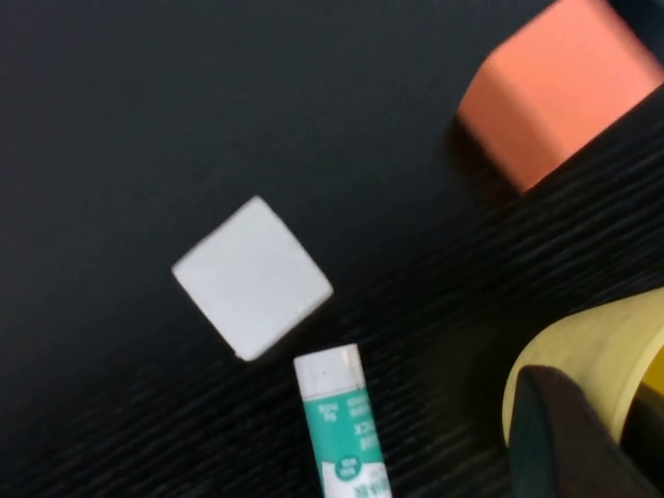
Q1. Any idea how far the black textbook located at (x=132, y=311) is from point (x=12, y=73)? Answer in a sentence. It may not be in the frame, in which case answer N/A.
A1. N/A

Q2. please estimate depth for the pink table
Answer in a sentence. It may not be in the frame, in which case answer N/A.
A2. N/A

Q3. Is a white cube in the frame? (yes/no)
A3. yes

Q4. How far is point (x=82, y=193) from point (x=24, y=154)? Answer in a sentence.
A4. It's about 2.7 cm.

